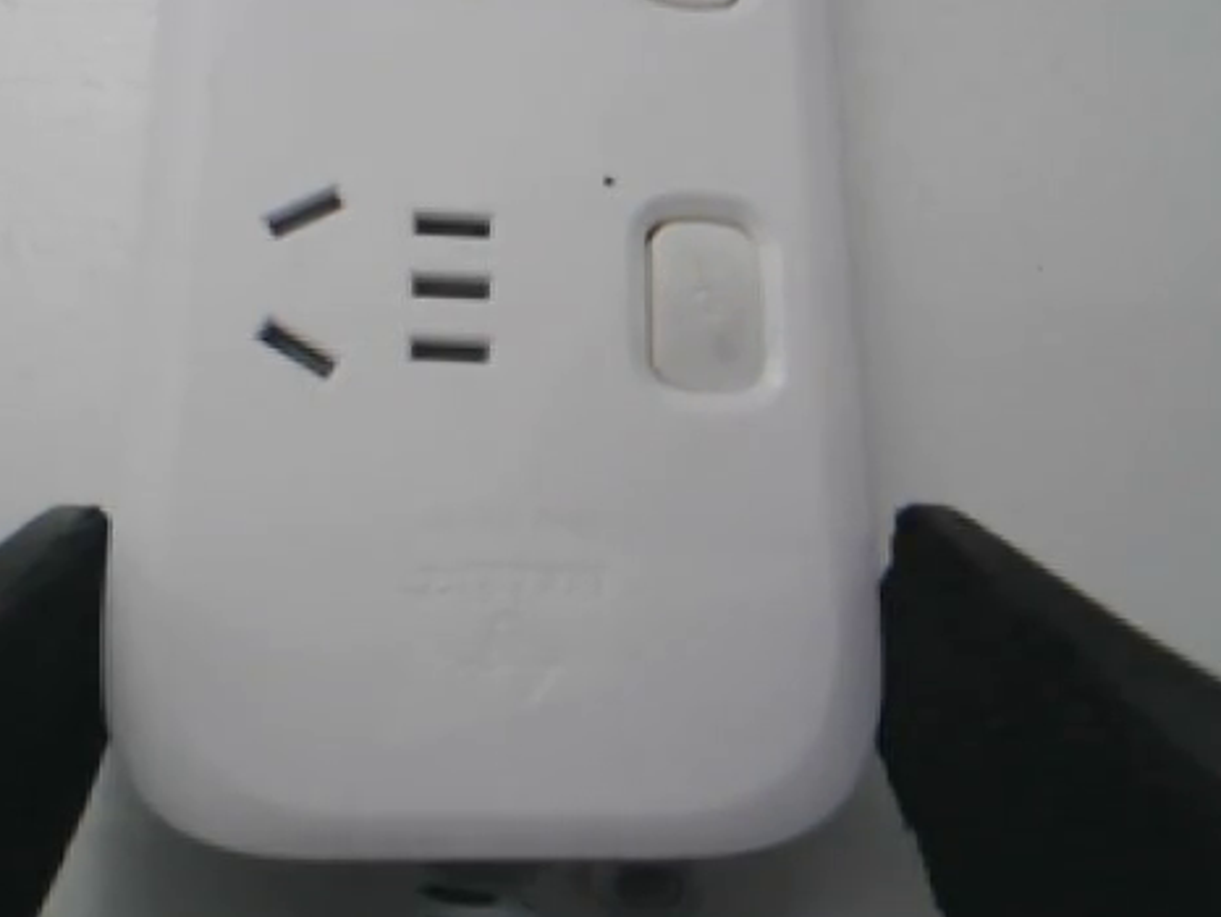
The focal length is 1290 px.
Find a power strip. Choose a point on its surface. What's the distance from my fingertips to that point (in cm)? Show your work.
Where the fingertips would meet: pixel (510, 652), depth: about 12.0 cm
Power strip: pixel (499, 449), depth: about 11.3 cm
Forward = object depth - fingertip depth = 11.3 - 12.0 = -0.7 cm
Right of the fingertips: about -0.1 cm
Down from the fingertips: about -1.9 cm
Straight-line distance = sqrt(forward^2 + right^2 + down^2) = sqrt((-0.7)^2 + (-0.1)^2 + (-1.9)^2) = 2.0 cm
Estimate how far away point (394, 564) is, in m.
0.109
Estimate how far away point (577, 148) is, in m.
0.127
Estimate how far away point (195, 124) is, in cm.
12.2
